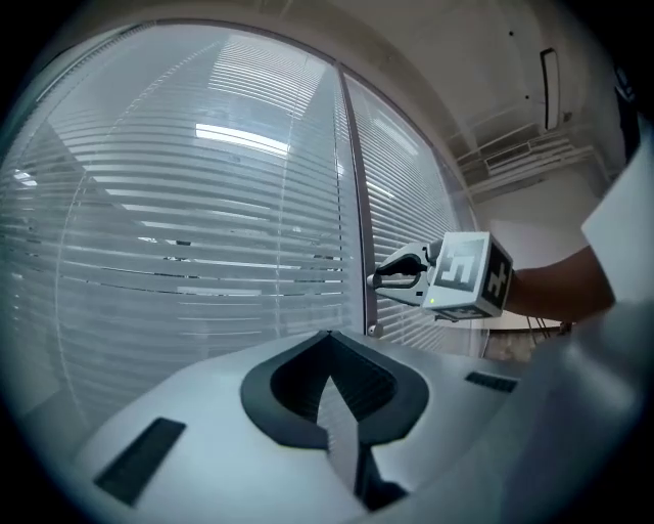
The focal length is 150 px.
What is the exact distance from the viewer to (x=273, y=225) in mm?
227

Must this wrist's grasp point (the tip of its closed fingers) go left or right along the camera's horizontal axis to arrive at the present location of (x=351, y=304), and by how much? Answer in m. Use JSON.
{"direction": "right", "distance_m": 0.035}

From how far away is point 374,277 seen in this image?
282 mm

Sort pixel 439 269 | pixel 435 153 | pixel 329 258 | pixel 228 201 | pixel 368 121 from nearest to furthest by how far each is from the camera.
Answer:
pixel 439 269 → pixel 228 201 → pixel 329 258 → pixel 368 121 → pixel 435 153

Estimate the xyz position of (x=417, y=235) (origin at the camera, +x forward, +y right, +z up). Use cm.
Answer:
(47.4, 30.0, 8.3)

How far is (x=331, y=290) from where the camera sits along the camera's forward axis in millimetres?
265

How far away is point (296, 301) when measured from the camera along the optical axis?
0.229 metres

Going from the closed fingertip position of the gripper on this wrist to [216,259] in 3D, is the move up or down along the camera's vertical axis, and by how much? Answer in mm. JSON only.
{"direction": "up", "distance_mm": 55}

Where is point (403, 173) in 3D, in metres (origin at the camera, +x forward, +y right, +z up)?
(0.512, 0.287, 0.334)

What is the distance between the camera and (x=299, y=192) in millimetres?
260

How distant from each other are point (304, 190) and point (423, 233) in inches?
18.23

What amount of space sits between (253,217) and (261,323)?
0.154 m

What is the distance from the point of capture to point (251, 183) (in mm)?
215

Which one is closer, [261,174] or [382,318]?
[261,174]

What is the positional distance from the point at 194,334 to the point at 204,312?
0.031 m

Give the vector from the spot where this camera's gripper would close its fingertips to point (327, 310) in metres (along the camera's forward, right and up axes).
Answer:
(0.144, -0.009, -0.032)

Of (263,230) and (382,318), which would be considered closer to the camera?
(263,230)

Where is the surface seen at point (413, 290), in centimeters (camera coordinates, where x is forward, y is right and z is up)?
(20.0, 12.1, -4.2)

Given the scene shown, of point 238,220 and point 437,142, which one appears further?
point 437,142

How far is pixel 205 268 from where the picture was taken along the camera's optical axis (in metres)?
0.168

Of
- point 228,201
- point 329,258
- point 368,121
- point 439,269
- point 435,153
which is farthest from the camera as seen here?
point 435,153

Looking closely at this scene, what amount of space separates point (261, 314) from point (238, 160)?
0.246 m

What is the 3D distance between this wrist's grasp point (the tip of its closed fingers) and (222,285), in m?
0.162

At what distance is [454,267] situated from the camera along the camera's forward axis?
5.06 inches

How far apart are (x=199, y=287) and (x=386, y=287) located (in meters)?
0.273

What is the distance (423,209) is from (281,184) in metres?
0.568

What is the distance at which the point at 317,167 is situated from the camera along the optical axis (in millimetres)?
288
